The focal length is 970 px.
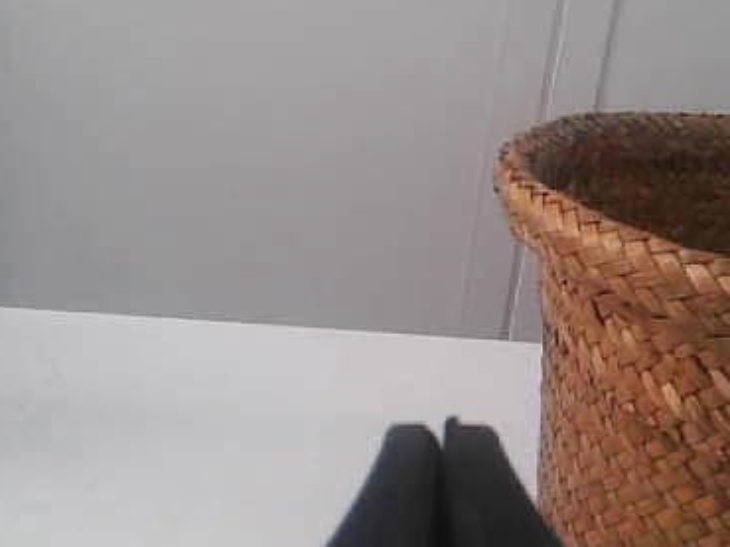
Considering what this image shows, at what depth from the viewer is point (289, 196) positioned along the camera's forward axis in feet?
3.714

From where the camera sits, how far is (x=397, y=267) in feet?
3.826

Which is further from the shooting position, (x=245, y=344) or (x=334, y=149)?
(x=334, y=149)

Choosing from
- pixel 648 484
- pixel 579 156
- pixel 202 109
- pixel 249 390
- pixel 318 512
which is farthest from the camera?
pixel 202 109

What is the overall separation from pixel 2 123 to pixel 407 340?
0.561 m

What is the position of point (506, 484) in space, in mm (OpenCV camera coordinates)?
(14, 21, 97)

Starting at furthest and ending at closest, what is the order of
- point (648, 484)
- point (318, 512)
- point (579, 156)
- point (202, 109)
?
1. point (202, 109)
2. point (318, 512)
3. point (579, 156)
4. point (648, 484)

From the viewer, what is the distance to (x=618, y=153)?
16.10 inches

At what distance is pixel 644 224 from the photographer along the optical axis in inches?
16.65

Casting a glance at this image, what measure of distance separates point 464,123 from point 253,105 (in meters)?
0.243

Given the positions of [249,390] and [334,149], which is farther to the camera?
[334,149]

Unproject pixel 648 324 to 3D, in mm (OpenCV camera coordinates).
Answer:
(75, 14, 255)

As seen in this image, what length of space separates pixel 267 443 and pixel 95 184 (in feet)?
1.993

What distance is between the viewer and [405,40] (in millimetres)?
1086

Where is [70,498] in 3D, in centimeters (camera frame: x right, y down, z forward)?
(-15.0, 11.5, 51.7)

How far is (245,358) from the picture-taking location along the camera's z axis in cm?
72.3

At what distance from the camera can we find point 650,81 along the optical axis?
113.7cm

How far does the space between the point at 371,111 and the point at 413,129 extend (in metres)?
0.052

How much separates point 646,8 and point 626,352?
3.074 ft

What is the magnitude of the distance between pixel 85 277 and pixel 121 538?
0.704 metres

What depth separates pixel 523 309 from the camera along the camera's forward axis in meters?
1.198

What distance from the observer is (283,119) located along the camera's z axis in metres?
1.103
